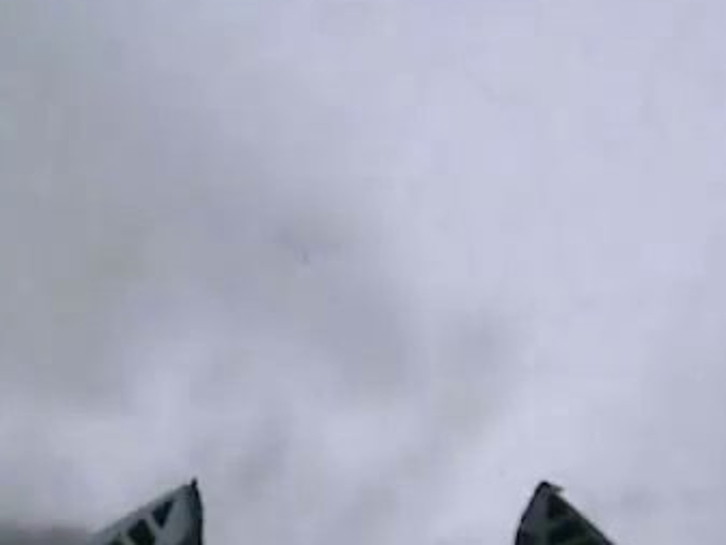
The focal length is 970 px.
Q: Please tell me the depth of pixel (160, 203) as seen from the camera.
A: 130 mm
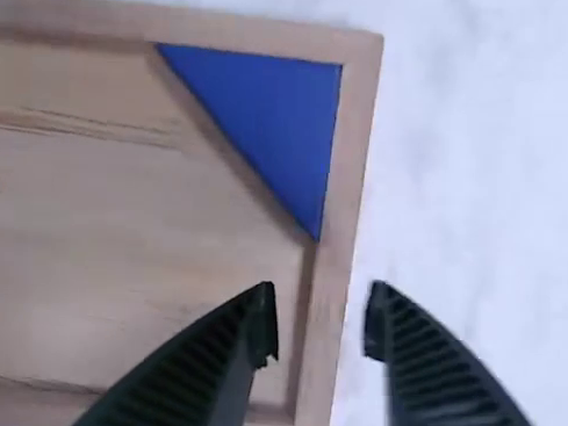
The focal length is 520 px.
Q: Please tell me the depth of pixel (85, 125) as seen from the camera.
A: 140 mm
